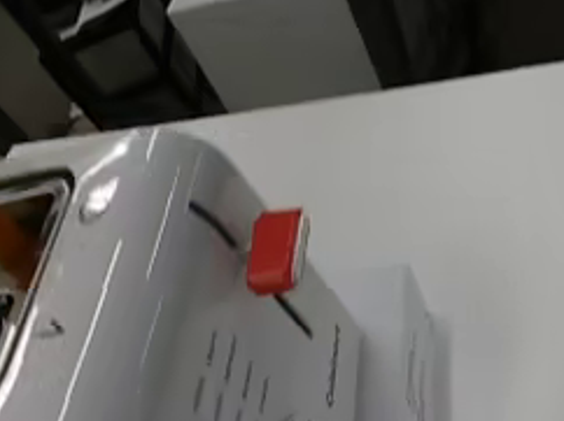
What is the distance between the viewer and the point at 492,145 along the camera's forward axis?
0.515 metres

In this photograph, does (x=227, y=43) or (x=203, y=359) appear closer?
(x=203, y=359)

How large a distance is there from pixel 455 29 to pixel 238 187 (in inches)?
61.12

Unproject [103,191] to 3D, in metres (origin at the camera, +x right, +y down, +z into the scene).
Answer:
(-0.068, -0.007, 0.272)

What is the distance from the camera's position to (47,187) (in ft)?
0.939

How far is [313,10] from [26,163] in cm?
118.5

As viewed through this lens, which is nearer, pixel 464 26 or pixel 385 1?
pixel 385 1

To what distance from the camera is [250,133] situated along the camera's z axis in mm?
646

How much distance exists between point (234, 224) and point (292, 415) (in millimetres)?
87

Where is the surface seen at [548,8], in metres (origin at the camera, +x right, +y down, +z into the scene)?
(0.640, -0.487, 1.717)

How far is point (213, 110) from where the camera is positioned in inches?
82.92

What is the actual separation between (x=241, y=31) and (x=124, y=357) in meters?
1.352

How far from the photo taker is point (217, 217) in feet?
0.917

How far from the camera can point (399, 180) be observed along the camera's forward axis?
1.751 feet

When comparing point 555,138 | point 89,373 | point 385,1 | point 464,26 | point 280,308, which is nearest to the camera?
point 89,373

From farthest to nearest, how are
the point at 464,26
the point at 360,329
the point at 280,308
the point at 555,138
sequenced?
1. the point at 464,26
2. the point at 555,138
3. the point at 360,329
4. the point at 280,308

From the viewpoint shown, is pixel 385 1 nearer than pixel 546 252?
No

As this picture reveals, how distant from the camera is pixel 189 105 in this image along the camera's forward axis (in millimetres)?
2051

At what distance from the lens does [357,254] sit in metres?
0.508

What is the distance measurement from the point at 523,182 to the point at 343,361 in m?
0.204

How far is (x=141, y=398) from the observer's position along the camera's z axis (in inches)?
8.83

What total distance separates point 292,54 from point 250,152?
937 millimetres

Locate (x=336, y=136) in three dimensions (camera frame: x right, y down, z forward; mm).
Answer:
(46, -63, 595)
